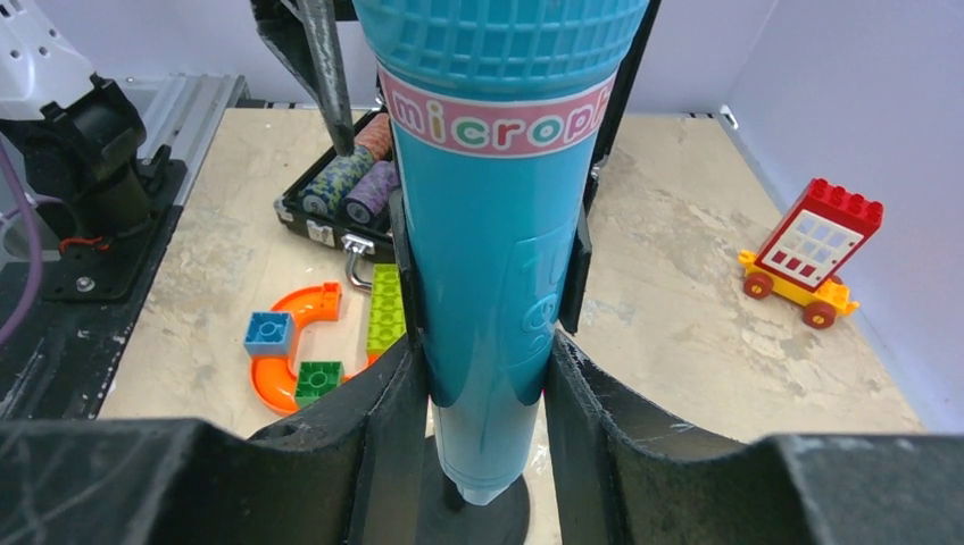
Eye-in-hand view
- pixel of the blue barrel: (x=489, y=284)
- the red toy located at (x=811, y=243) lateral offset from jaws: 30cm right
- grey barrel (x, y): no grey barrel in view
